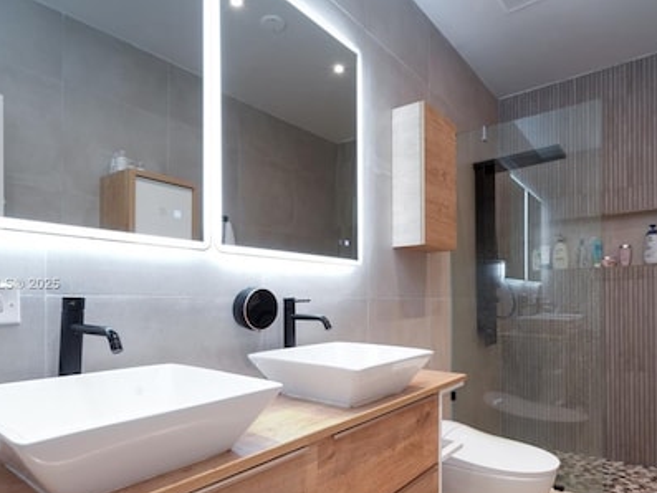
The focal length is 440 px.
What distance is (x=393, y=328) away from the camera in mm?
2066

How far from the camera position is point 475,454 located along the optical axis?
1859mm

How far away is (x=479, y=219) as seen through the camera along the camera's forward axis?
107 inches

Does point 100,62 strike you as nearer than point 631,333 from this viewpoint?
Yes

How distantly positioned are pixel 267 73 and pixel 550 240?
169 cm

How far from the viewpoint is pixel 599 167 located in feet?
7.69

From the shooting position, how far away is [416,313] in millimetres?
2242

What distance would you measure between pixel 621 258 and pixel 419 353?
2.31 m

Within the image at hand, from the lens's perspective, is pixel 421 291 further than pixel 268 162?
Yes

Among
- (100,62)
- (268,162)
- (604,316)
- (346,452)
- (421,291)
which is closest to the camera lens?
(346,452)

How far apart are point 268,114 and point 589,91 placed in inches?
102

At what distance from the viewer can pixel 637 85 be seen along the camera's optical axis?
2.84 m

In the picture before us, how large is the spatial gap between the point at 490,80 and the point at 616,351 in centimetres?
210

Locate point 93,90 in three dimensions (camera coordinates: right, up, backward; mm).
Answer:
(-572, 380, -1215)

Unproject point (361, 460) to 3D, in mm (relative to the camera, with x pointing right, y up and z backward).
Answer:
(85, -532, -1053)

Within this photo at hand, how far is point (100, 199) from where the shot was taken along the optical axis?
1170 mm

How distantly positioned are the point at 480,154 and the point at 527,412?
1.56m

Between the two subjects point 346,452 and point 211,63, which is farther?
point 211,63

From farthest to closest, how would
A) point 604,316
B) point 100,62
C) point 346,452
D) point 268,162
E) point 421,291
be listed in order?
point 604,316
point 421,291
point 268,162
point 100,62
point 346,452

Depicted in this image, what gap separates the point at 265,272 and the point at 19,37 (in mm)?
827

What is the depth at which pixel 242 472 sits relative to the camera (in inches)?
30.7

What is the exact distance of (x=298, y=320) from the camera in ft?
5.22

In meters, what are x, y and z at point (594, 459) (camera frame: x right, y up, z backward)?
(1.45, -1.15, -2.17)
